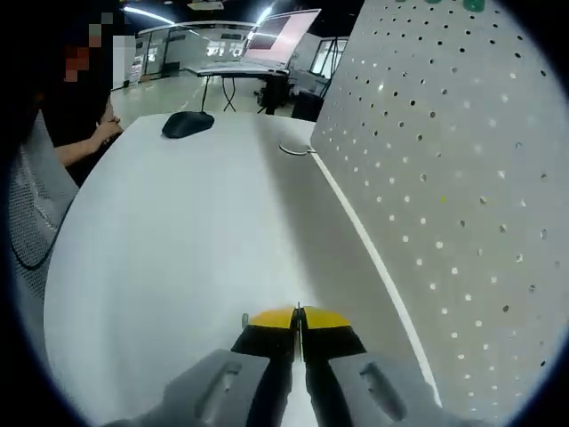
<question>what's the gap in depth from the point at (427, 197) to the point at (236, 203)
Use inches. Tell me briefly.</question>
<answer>Approximately 2.5 inches.</answer>
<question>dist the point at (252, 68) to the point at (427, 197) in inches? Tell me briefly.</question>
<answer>Close to 19.7 inches.</answer>
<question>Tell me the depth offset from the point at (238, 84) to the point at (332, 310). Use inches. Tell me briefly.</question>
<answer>Around -111.8 inches, I think.</answer>
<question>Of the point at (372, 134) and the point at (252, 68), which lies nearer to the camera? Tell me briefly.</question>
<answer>Should be the point at (372, 134).</answer>
